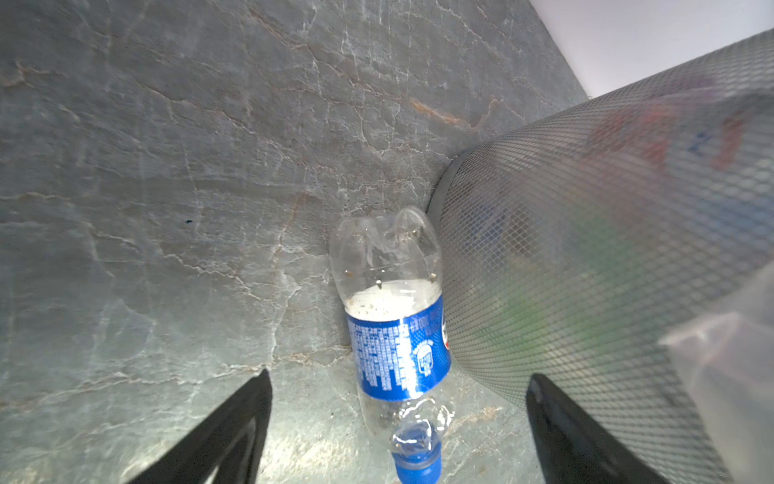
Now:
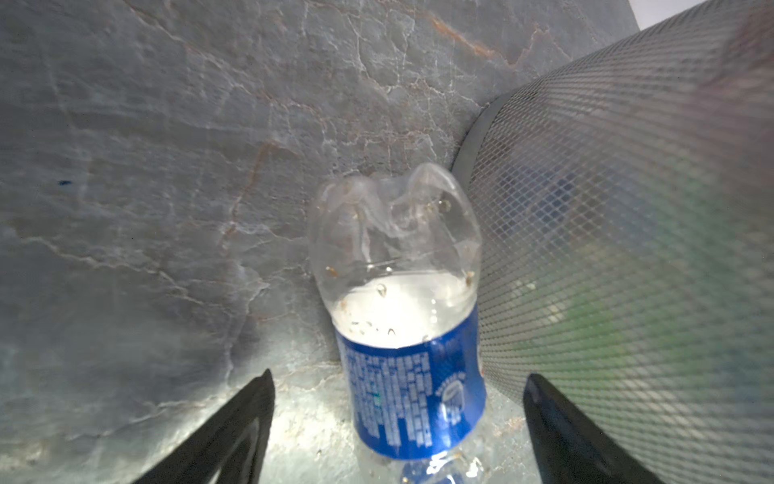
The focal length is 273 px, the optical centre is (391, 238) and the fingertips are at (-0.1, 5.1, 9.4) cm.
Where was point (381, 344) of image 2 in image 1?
[379, 319]
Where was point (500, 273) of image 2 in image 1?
[460, 279]
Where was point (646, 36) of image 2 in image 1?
[562, 115]
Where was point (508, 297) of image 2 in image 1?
[466, 295]
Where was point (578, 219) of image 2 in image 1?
[512, 241]
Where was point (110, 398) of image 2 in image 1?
[203, 359]
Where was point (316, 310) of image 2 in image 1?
[331, 306]
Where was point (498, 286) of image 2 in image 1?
[460, 288]
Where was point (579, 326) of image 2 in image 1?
[515, 313]
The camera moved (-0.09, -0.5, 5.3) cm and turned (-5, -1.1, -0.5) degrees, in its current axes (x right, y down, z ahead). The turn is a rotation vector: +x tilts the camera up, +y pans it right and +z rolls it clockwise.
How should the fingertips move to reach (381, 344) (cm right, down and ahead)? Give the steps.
Match in image 1: (379, 319)
Lens distortion: small
Without the rotation = (379, 319) rotated by (5, 1.1, 0.5) degrees = (384, 294)
Disparity in y = 294 − 344 = -50 px
Pixels from centre = 294 − 238 = 56 px
Depth = (focal length × move down − pixels from centre × move ahead) / disparity = (273 × (-0.5) − 56 × 5.3) / (-50) = (-136.5 − 296.8) / (-50) = -433.3 / (-50) = 8.7 cm
Right of the camera ≈ -0.3 cm
Down from the camera ≈ 3.2 cm
From the fingertips = (right, down, depth) − fingertips = (-0.3, 3.2, 8.7) − (-0.1, 5.1, 9.4) = (-0.2, -1.9, -0.7) cm
If I closed now, would that point be between the fingertips? no
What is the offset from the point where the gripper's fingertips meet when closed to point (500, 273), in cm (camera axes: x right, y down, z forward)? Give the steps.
Match in image 1: (460, 279)
Lens distortion: small
Without the rotation = (460, 279) rotated by (5, 1.1, 0.5) degrees = (465, 256)
Disparity in x = 465 − 500 = -35 px
Pixels from centre = 465 − 391 = 74 px
Depth = (focal length × move right − pixels from centre × move ahead) / disparity = (273 × (-0.09) − 74 × 5.3) / (-35) = (-24.57 − 392.2) / (-35) = -416.77 / (-35) = 11.9 cm
Right of the camera = (x − centre x) × depth / focal length = (500 − 391) × 11.9 / 273 = 4.8 cm
Down from the camera = (y − centre y) × depth / focal length = (273 − 238) × 11.9 / 273 = 1.5 cm
From the fingertips = (right, down, depth) − fingertips = (4.8, 1.5, 11.9) − (-0.1, 5.1, 9.4) = (4.9, -3.6, 2.5) cm
If I closed now, would that point be between the fingertips? no
